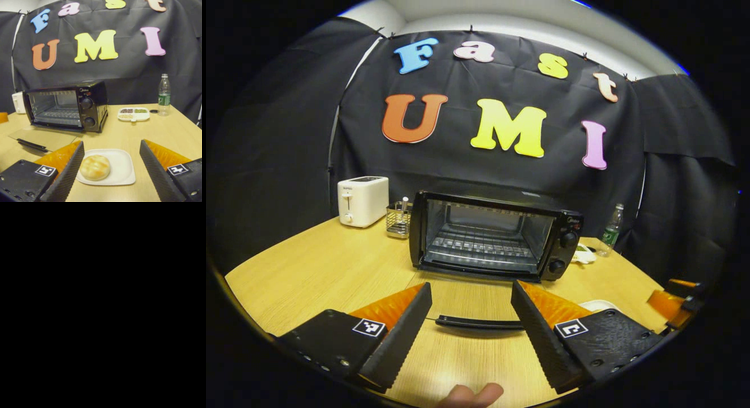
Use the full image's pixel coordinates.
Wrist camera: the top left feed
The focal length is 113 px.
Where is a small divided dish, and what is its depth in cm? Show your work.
Position in the image: (134, 114)
Endpoints: (117, 114), (149, 114)
Span in pixels = 149 - 117 = 32 px
Actual span: about 15.8 cm
Depth = focal length * actual span / span in pixels = 113 * 15.8 / 32 = 55.8 cm
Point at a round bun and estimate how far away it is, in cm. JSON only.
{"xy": [95, 166], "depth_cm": 19.3}
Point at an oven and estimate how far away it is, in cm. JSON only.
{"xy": [67, 107], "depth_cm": 63.3}
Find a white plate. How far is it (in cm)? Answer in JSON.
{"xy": [123, 173], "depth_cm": 20.2}
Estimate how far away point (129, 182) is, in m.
0.171
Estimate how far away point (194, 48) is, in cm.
66.6
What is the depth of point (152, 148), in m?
0.118
